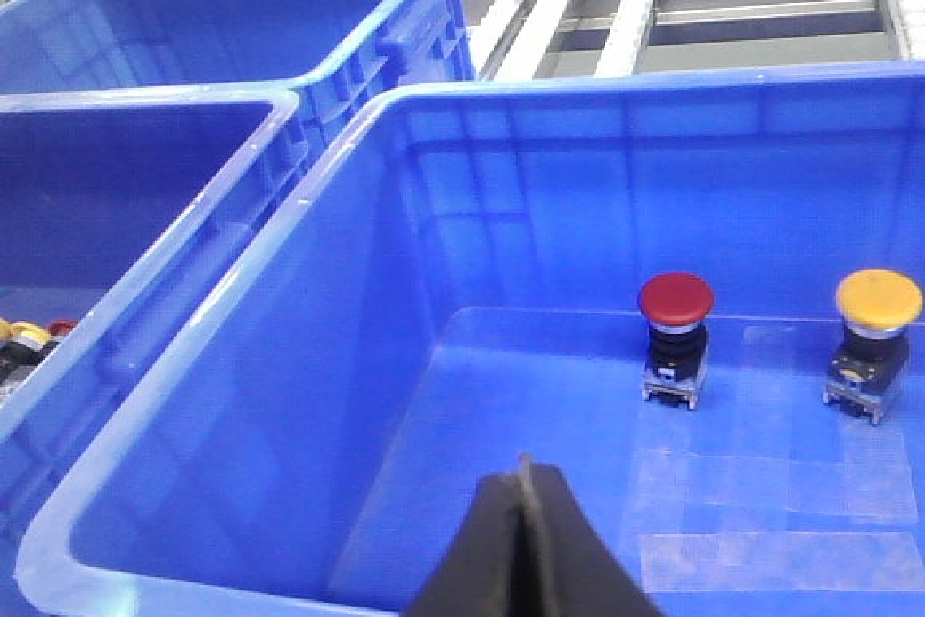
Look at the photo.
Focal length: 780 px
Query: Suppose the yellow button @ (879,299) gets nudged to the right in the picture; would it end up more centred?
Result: No.
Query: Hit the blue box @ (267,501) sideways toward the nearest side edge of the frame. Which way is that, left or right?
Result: Left.
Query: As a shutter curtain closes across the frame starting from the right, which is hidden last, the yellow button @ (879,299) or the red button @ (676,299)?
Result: The red button.
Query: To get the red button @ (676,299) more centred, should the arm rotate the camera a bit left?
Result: No.
